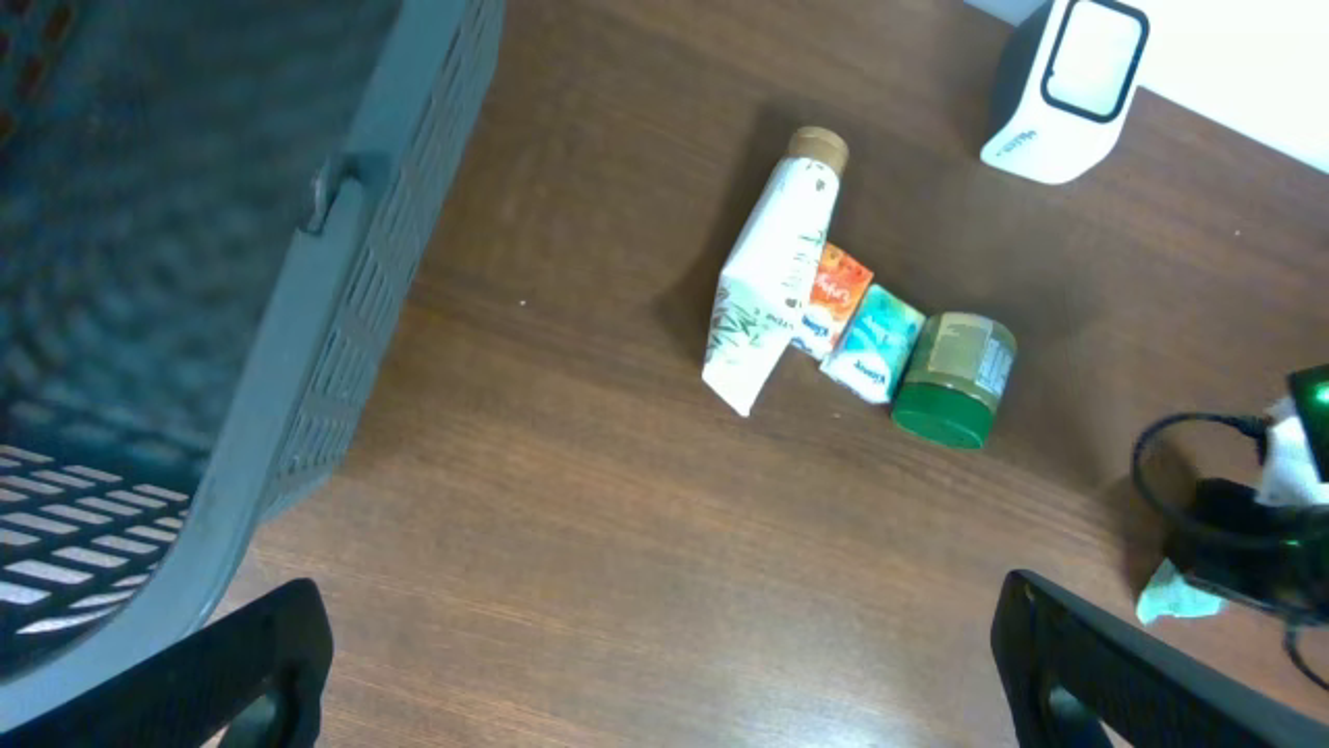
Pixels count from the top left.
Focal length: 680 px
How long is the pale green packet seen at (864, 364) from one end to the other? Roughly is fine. close to 8cm
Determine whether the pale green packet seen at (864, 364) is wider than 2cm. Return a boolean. true
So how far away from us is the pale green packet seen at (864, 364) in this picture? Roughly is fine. It's about 49cm away.
